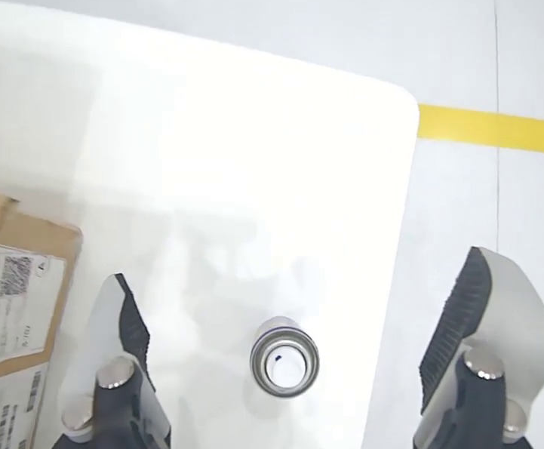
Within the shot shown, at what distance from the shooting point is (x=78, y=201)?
12.87 inches

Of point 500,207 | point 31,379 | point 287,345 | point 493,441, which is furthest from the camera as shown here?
point 500,207

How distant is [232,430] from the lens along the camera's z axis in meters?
0.299

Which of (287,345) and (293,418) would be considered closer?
(287,345)

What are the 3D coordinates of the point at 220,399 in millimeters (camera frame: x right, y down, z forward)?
(-45, 152, 302)

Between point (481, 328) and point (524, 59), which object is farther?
point (524, 59)

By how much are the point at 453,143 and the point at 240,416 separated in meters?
0.915

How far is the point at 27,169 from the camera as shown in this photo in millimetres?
331

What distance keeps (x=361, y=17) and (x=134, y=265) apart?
99.9cm

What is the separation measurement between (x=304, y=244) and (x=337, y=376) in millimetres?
117

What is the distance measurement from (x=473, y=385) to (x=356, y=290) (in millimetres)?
252

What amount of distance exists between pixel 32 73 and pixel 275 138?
224 mm

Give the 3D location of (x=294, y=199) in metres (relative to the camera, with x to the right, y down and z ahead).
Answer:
(0.018, -0.016, 0.326)

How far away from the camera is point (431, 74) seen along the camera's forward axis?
0.995 metres

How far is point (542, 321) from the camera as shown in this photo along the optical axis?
0.073 metres

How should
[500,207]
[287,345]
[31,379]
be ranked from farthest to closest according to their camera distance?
[500,207] > [31,379] > [287,345]

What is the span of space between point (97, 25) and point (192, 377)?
0.329 m

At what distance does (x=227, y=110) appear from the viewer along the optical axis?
0.338m

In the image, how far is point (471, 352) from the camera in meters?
0.069

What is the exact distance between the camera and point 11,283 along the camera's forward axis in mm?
240

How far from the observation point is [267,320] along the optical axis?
31.1 cm

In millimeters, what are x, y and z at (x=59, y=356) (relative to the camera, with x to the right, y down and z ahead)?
(-177, 113, 309)

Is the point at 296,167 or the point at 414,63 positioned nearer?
the point at 296,167
